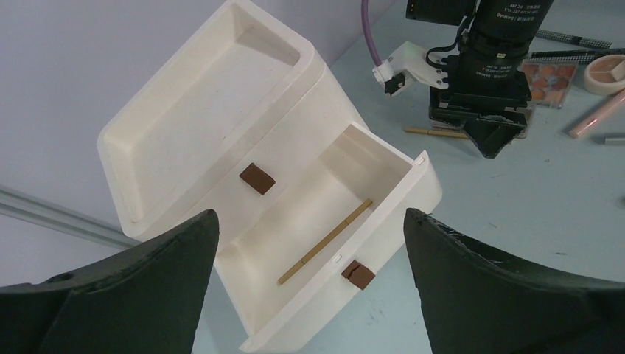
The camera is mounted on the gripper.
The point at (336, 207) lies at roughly 407 millimetres from the camera.
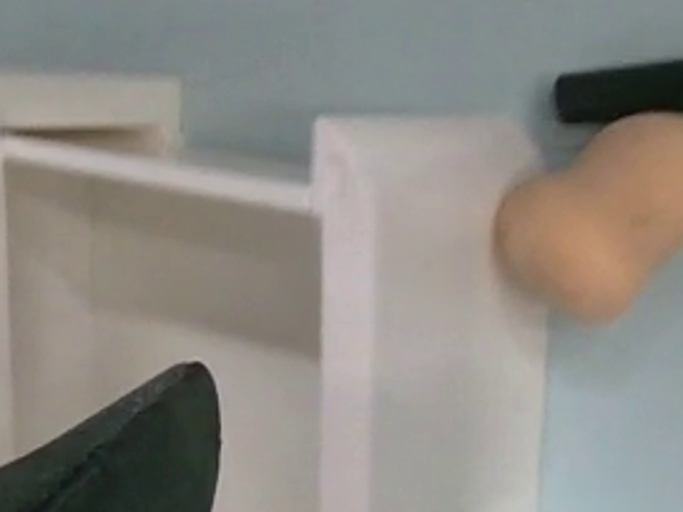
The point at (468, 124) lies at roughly 269 millimetres from the camera.
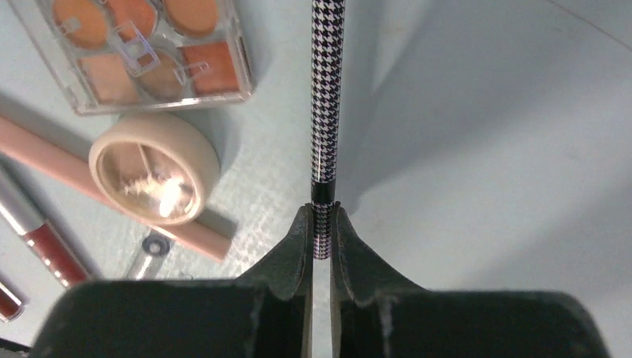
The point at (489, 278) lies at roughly 180 millimetres from the camera.
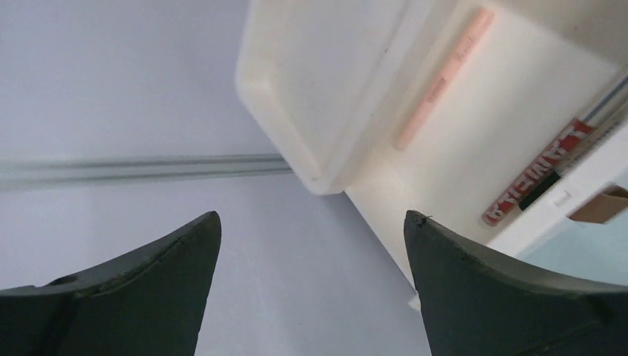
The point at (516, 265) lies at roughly 81 millimetres from the camera.
